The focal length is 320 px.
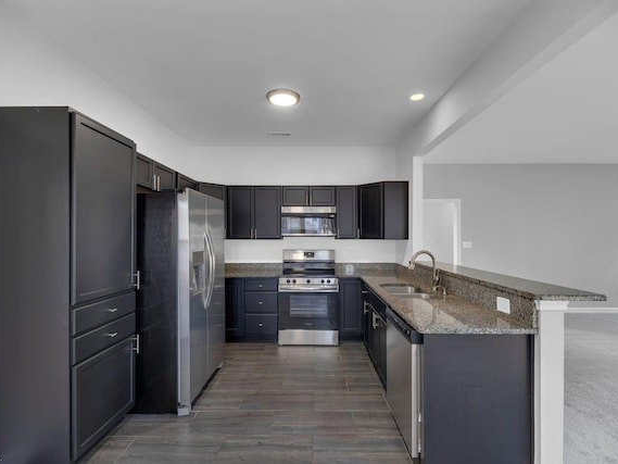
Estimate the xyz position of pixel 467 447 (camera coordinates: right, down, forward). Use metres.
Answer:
(0.87, 1.18, 1.76)

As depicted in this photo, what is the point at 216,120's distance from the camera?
12.0ft

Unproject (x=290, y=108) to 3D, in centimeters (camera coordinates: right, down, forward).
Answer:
(-19, -127, 329)

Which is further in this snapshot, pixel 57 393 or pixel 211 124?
pixel 211 124

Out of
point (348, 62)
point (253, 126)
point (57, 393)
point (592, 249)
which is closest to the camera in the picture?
point (57, 393)

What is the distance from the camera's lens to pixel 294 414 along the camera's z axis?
253 cm

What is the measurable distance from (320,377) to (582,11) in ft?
10.5

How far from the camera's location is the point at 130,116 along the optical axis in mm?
3103

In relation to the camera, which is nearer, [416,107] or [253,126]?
[416,107]

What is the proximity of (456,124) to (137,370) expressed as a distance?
11.0 ft

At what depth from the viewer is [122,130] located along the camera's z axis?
2.96 m

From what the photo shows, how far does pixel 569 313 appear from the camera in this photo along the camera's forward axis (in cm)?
561

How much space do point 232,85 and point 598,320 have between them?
647 centimetres

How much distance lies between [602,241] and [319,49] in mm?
6406

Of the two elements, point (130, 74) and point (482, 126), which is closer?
point (130, 74)

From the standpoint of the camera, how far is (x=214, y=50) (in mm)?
2234

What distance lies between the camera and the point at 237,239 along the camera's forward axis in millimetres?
4675

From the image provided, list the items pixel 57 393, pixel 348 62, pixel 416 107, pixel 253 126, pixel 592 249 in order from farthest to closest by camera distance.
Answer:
1. pixel 592 249
2. pixel 253 126
3. pixel 416 107
4. pixel 348 62
5. pixel 57 393

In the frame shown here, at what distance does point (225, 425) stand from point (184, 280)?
44.8 inches

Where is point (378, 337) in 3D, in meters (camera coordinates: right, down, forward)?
(0.67, 1.01, 3.06)

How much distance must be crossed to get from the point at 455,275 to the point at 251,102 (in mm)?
2476

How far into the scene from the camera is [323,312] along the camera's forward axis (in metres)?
4.17

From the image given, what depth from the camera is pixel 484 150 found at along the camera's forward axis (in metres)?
5.00
